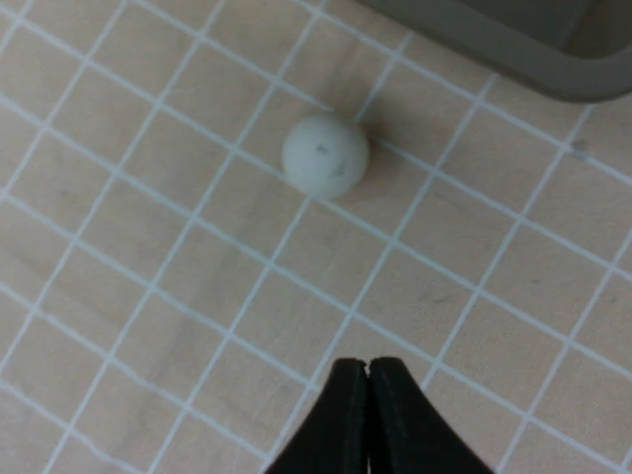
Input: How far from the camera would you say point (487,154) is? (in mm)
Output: 286 millimeters
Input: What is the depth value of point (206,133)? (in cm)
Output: 31.0 centimeters
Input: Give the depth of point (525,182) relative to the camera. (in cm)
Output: 28.2 centimeters
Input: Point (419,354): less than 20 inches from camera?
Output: Yes
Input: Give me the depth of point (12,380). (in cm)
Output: 31.2 centimeters
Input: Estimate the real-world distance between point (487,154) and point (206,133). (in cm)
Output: 14.2 centimeters
